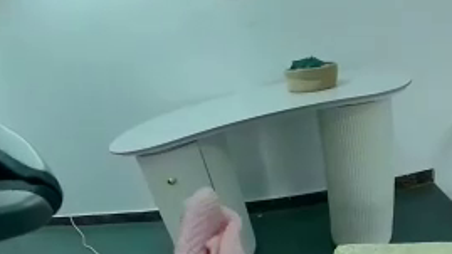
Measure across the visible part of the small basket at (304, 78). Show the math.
True size ≈ 18.6 cm
Edge pixels: (287, 83), (337, 74)
Size in the image = √((337 - 287)² + (83 - 74)²) = 51 px
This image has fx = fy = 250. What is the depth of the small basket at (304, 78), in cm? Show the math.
Distance from the camera = focal length × true size / size in the image = 250 × 18.6 / 51 = 91.2 cm
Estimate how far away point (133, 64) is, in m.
1.387
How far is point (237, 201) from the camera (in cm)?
111.0
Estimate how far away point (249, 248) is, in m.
1.187
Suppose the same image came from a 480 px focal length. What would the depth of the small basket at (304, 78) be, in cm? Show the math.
Distance from the camera = focal length × true size / size in the image = 480 × 18.6 / 51 = 175.1 cm
